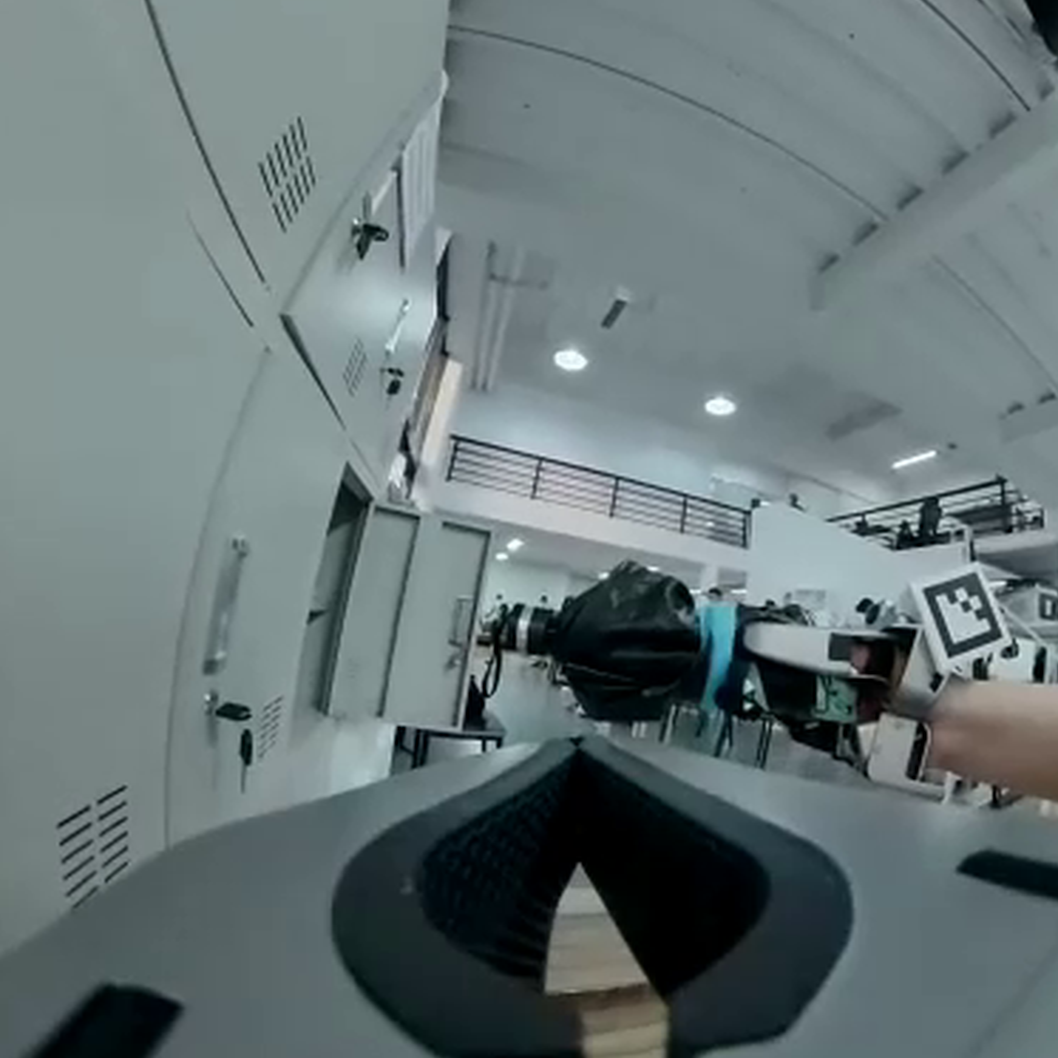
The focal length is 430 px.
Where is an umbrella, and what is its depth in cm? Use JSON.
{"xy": [633, 642], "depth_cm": 32.5}
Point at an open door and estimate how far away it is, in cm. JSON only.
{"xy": [412, 619], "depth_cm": 81.5}
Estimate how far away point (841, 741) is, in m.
0.302
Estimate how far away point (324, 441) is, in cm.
47.1
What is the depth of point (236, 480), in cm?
29.5
